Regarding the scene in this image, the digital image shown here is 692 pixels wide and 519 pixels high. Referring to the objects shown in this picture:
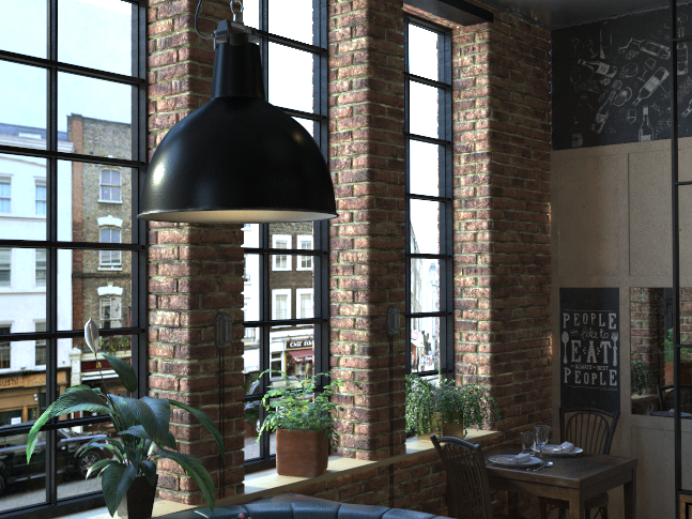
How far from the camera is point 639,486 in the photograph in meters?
5.91

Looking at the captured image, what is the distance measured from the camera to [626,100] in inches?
237

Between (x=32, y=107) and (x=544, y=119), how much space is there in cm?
372

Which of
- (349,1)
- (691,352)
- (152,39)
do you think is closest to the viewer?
(152,39)

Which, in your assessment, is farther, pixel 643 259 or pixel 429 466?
pixel 643 259

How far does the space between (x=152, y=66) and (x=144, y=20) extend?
19 centimetres

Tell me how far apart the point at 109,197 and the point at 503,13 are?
3054mm

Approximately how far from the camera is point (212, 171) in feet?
7.26

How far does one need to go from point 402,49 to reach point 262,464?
220cm

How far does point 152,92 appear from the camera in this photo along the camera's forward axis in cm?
380

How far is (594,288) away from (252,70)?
4135mm

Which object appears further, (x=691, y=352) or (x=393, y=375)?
(x=691, y=352)

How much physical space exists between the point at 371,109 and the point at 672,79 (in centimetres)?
136

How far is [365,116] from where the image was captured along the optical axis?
4669mm

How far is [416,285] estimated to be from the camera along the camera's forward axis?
5.51m

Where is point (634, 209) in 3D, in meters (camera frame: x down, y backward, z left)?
(-0.30, -5.95, -1.73)

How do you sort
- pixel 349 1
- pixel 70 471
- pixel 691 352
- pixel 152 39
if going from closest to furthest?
pixel 70 471
pixel 152 39
pixel 349 1
pixel 691 352

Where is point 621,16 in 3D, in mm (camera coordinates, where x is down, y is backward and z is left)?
(-1487, -6011, -1671)

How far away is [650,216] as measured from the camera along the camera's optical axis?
5.89 m

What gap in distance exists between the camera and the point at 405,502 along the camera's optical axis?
4.85 meters

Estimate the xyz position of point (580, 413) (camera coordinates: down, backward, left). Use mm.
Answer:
(943, -5968, -1422)

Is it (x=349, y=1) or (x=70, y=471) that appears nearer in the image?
(x=70, y=471)

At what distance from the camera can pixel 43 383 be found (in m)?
3.43
